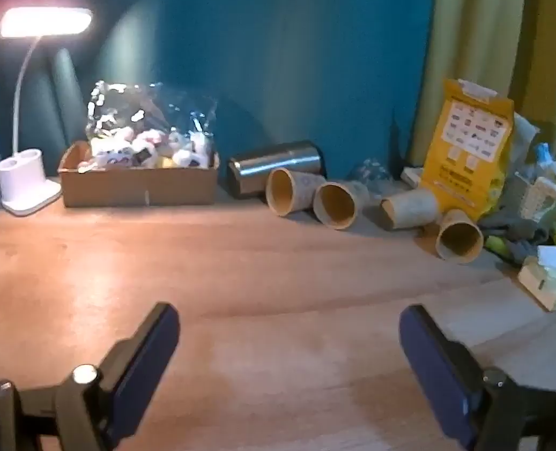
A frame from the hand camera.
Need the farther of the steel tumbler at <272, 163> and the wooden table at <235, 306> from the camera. The steel tumbler
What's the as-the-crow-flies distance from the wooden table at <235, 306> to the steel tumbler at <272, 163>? 26.9 centimeters
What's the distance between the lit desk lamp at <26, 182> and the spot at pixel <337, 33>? 59.3 centimeters
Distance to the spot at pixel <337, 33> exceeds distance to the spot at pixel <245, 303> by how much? 16.5 centimeters
